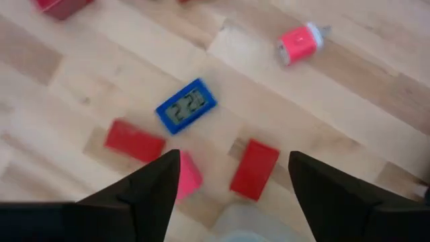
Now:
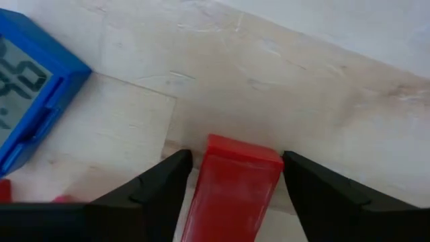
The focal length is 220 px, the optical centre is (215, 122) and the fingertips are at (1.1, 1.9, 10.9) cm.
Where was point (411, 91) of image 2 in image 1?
[343, 141]
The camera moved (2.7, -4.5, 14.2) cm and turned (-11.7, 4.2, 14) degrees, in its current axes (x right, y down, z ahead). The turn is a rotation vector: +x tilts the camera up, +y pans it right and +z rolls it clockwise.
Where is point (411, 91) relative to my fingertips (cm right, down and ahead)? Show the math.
Match in image 1: (343, 141)
Lens distortion: small
Corrected for the turn = (343, 141) rotated by (11.7, -4.2, -14) degrees = (320, 67)
Parallax in x = 320 - 411 = -91 px
Pixels from centre = 320 - 215 = 105 px
Depth = (focal length * move right - pixels from centre * move ahead) / parallax = (220 * 2.7 - 105 * 14.2) / (-91) = (594 - 1491) / (-91) = -897 / (-91) = 9.9 cm
Right of the camera = (x - centre x) * depth / focal length = (411 - 215) * 9.9 / 220 = 8.8 cm
Down from the camera = (y - centre y) * depth / focal length = (91 - 122) * 9.9 / 220 = -1.4 cm
From the fingertips = (right, down, depth) - fingertips = (8.8, -1.4, 9.9) - (1.1, 1.9, 10.9) = (7.7, -3.3, -1.0) cm
Between the fingers? no
